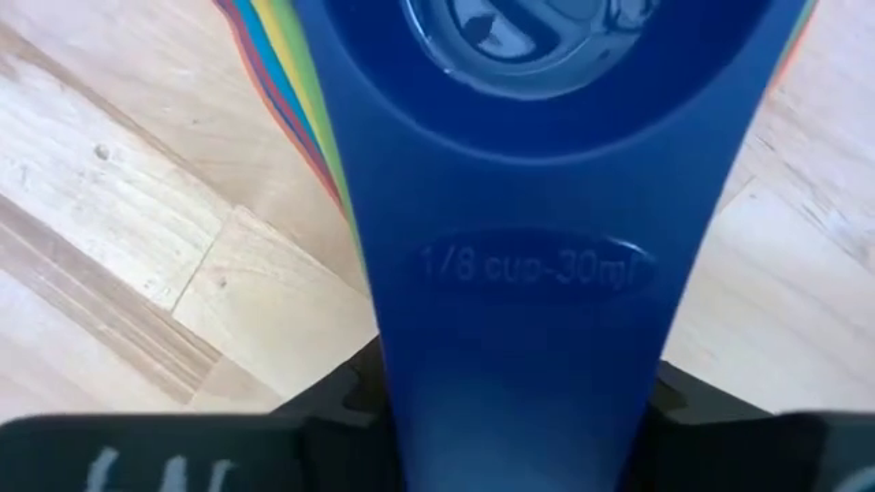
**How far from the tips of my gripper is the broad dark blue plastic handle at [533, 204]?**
The gap is 6.1 centimetres.

